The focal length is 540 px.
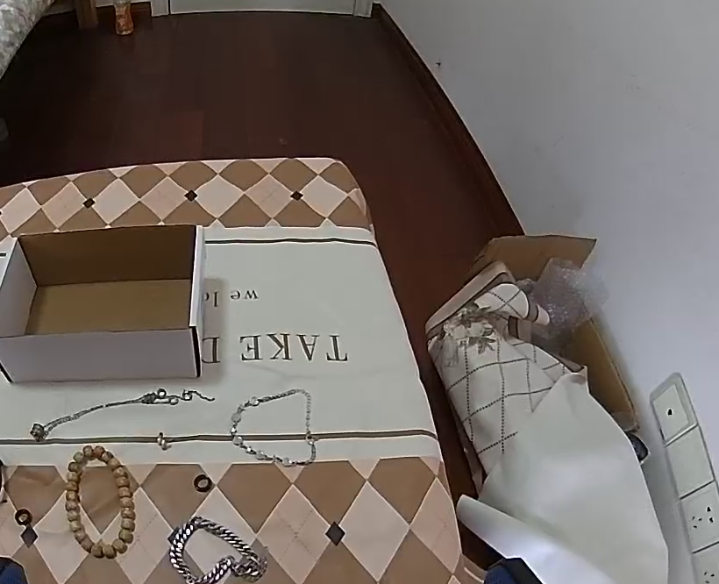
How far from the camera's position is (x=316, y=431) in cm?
43.8

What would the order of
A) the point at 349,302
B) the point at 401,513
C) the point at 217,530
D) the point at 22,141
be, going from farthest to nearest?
the point at 22,141 → the point at 349,302 → the point at 401,513 → the point at 217,530

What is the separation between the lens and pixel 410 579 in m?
0.371

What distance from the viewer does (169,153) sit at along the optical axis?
137.5cm

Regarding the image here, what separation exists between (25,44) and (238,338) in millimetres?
2163

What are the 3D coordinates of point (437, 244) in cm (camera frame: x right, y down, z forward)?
(19.2, -11.9, 130.9)

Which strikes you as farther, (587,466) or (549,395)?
(549,395)

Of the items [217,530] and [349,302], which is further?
[349,302]

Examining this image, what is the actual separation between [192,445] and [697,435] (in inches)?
28.78

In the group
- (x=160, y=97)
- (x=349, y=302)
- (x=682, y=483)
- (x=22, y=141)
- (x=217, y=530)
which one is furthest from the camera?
(x=160, y=97)

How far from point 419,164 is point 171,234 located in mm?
1147

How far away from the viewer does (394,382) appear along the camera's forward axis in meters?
0.484

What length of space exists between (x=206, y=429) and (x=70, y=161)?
1206mm

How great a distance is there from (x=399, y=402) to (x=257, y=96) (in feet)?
4.617

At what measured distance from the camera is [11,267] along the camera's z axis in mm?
417

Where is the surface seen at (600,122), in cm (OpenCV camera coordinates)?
(47.3, -34.5, 94.5)

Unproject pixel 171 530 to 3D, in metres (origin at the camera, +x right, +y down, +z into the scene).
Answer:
(-0.139, 0.177, 0.359)

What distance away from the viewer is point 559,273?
0.923 m

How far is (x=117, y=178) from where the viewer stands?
60.4cm

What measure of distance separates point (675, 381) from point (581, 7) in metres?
0.733

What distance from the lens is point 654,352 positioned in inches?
32.25

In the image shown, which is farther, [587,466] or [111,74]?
[111,74]

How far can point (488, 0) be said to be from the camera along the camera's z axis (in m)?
1.306
